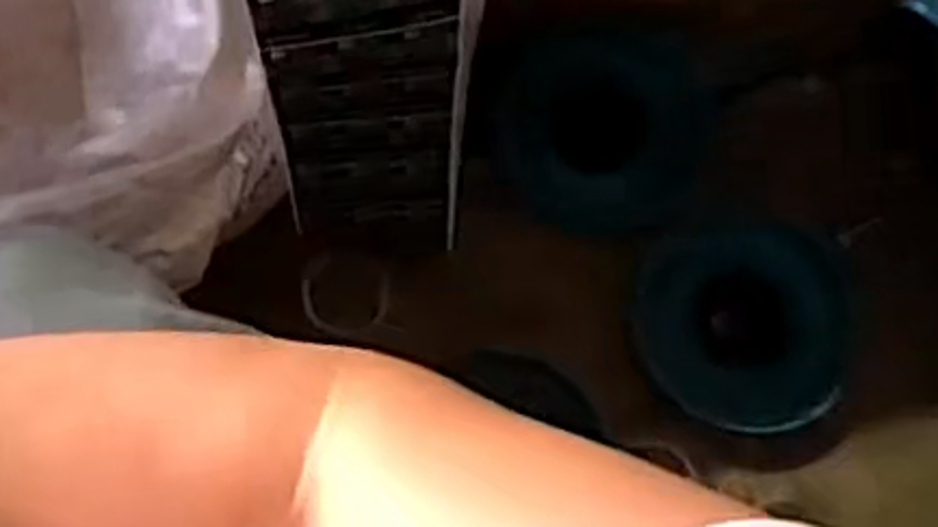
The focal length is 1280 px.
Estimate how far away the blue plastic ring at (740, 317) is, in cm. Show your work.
Opposite edges: (631, 329), (850, 329)
True size ≈ 16.0 cm
Size in pixels = 850 − 631 = 219 px
Depth = focal length × true size ÷ size in pixels = 1280 × 16.0 ÷ 219 = 93.5 cm
